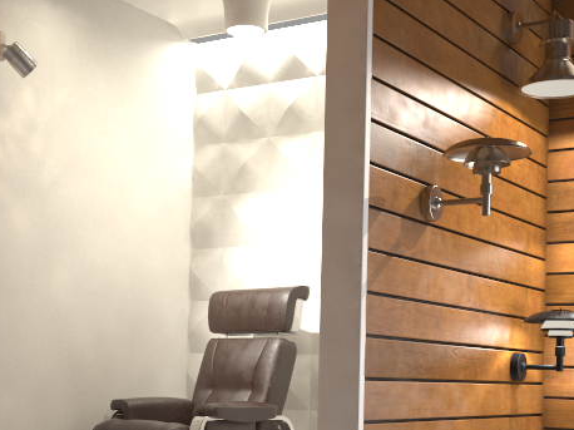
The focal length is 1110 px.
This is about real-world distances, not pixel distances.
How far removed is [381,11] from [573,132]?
1638 mm

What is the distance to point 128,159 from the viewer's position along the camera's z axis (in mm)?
5451

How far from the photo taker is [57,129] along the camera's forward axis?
5.02 meters

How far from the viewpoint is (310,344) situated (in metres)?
5.42

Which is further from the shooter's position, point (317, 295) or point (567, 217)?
point (317, 295)

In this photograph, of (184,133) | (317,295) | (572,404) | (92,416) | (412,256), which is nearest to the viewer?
(412,256)

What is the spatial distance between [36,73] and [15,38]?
18 centimetres

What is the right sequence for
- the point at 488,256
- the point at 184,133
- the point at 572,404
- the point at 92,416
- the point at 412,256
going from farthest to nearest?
the point at 184,133
the point at 92,416
the point at 572,404
the point at 488,256
the point at 412,256

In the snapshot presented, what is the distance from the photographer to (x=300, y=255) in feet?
18.0

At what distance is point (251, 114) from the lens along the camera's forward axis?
575 cm

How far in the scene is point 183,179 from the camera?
19.1 feet

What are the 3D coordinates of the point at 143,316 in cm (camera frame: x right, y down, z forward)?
(-71, 50, 547)

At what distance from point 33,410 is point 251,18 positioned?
1941mm

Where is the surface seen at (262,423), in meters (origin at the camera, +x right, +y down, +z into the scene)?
(-0.10, 0.91, 4.80)

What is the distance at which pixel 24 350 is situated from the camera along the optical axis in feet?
15.5

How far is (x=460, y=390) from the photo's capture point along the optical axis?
4.06m

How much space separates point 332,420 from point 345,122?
0.93 meters

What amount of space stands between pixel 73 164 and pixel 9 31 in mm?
656

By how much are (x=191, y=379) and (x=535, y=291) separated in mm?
1878

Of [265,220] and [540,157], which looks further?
[265,220]

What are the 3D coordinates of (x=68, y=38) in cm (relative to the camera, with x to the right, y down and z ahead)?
(-100, -80, 514)

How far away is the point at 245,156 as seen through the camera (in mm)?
5738

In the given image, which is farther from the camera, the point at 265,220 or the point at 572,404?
the point at 265,220
